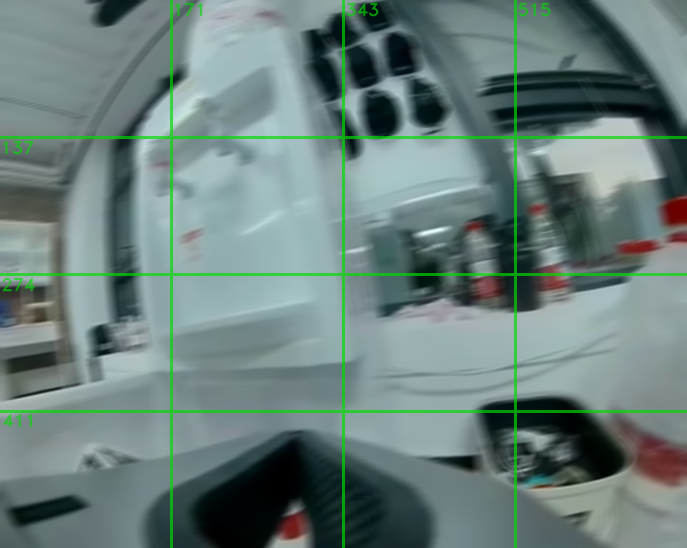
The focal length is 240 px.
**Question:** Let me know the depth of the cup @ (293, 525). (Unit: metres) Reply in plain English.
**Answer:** I'd estimate 0.252 meters.

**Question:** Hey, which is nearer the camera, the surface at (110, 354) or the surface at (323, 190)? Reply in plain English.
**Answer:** The surface at (323, 190) sits closer.

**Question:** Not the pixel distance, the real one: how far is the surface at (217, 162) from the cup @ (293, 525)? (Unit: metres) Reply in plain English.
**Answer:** Estimated: 0.576 meters.

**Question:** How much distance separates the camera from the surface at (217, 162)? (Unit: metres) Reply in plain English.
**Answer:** Roughly 0.288 meters from the viewpoint.

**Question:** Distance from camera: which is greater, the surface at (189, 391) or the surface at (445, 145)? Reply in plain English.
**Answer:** The surface at (445, 145) is farther.

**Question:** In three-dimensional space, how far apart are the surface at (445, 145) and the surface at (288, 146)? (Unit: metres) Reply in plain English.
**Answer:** Best guess: 0.783 meters.

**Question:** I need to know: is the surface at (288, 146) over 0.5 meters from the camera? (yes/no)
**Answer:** No

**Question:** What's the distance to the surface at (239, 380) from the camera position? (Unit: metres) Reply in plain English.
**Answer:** The depth is 0.257 meters.

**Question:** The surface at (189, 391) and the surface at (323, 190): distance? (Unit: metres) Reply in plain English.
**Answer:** 0.332 meters

